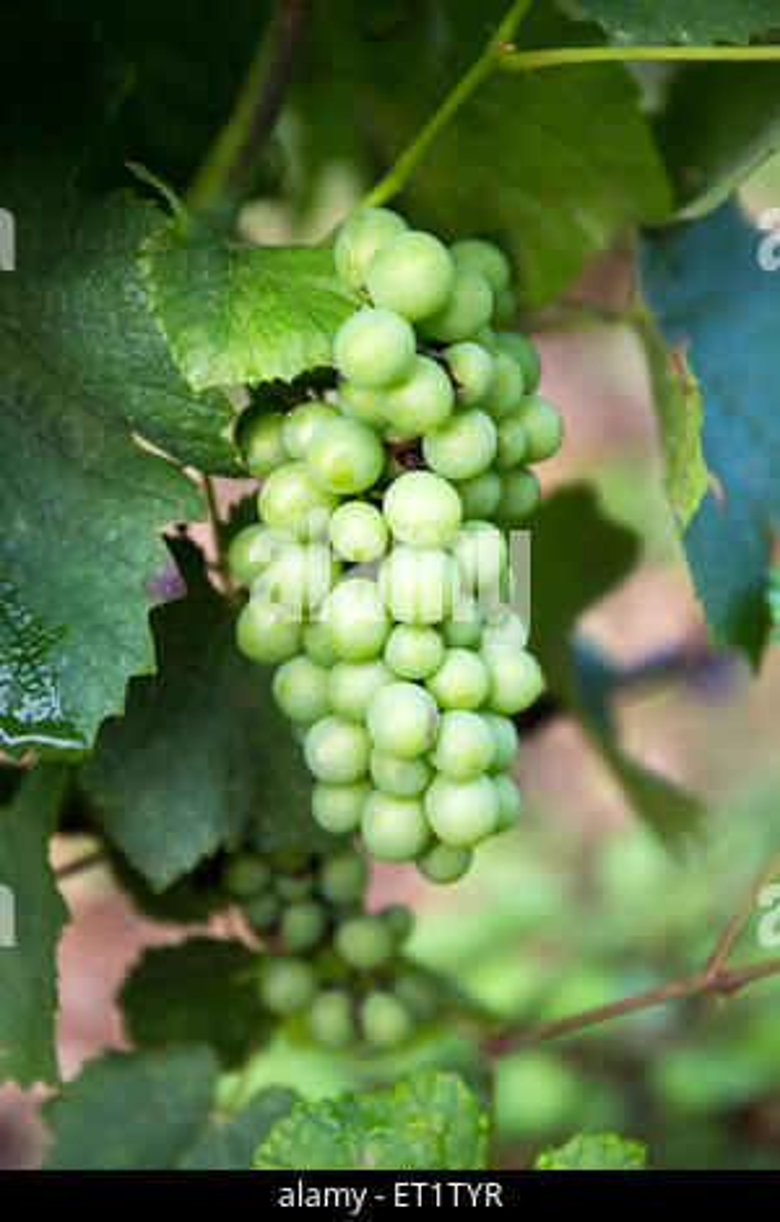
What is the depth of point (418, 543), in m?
0.551
